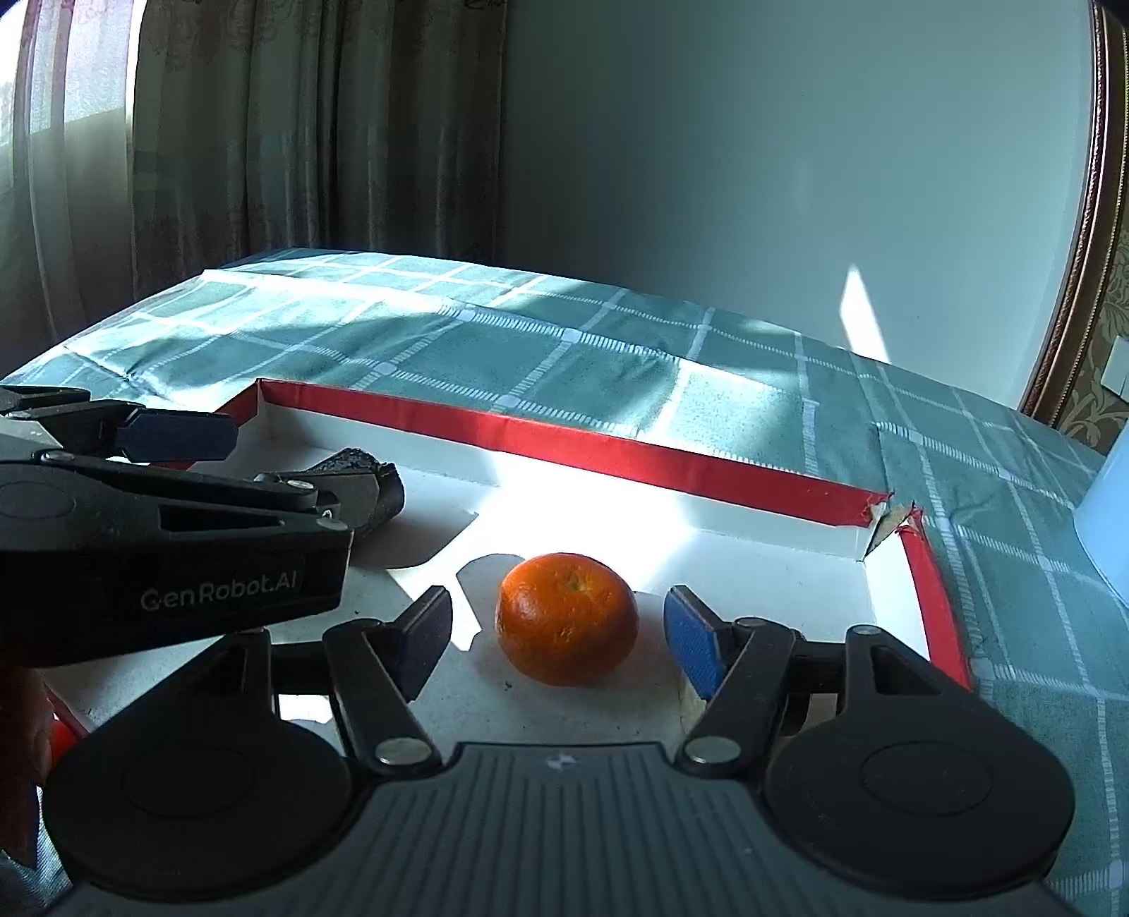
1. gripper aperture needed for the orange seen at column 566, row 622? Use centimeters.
4.2
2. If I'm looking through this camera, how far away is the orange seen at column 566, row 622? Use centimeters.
14.5
